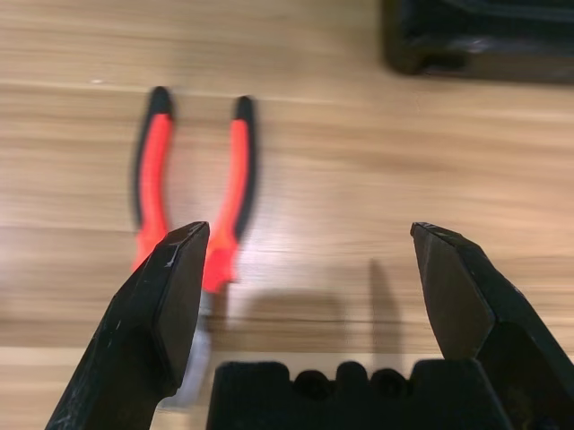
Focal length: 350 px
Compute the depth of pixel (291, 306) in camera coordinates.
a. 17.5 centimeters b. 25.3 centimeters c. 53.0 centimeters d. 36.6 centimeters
a.

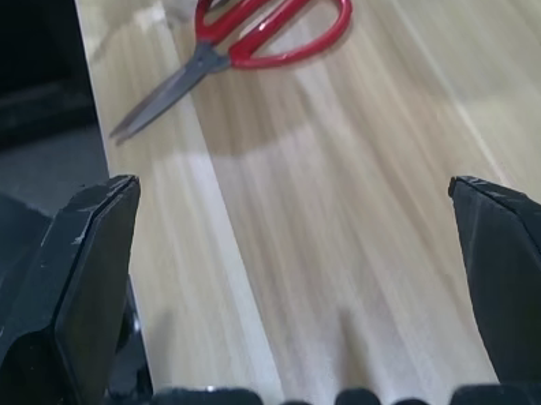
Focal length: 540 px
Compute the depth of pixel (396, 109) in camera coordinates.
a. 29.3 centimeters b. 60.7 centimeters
a.

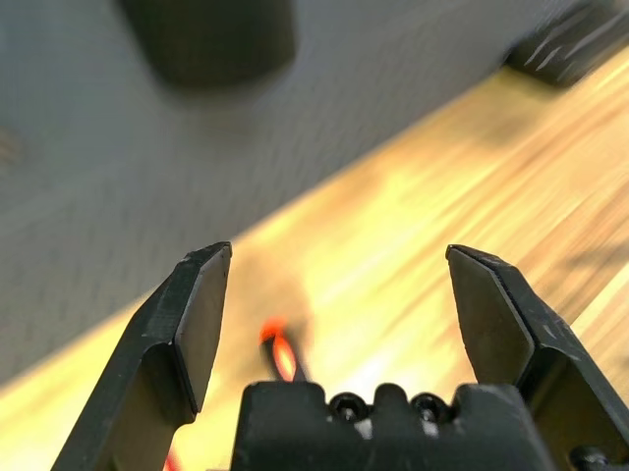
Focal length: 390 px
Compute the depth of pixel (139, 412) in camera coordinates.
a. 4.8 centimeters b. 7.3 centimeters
b.

